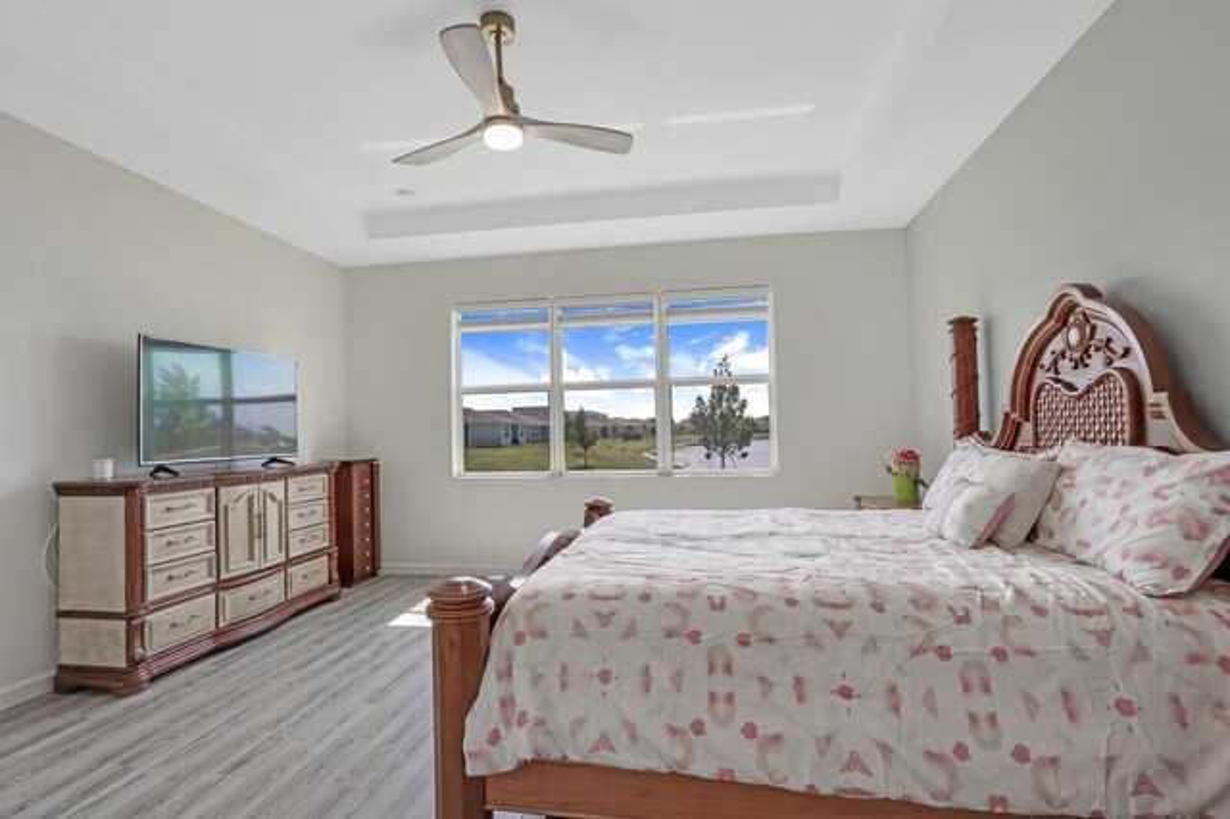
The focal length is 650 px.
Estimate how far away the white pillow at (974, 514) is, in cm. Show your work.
Endpoints: (934, 499), (997, 526)
Actual size: about 23.0 cm
Apparent size = sqrt((997 - 934)^2 + (526 - 499)^2) = 69 px
Distance = focal length * actual size / apparent size = 650 * 23.0 / 69 = 216.7 cm
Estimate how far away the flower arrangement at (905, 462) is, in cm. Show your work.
Endpoints: (884, 462), (921, 462)
Actual size: about 21.8 cm
Apparent size = 921 - 884 = 37 px
Distance = focal length * actual size / apparent size = 650 * 21.8 / 37 = 383.0 cm
